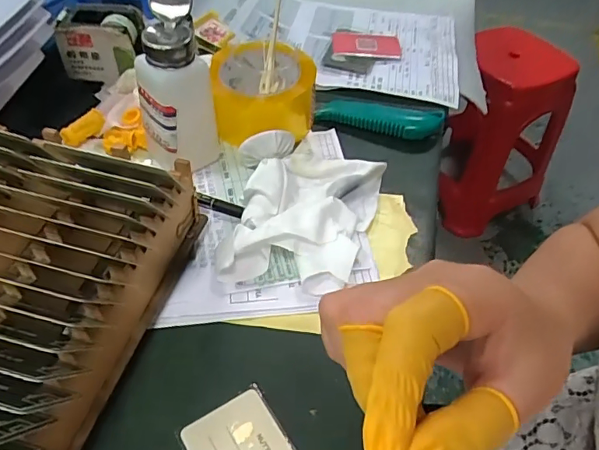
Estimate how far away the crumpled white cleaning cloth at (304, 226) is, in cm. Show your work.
Opposite edges: (218, 279), (385, 164)
True size ≈ 17.1 cm
Apparent size = √((385 - 218)² + (279 - 164)²) = 203 px
Focal length ≈ 490 px
Distance from the camera = focal length · true size / apparent size = 490 · 17.1 / 203 = 41.3 cm
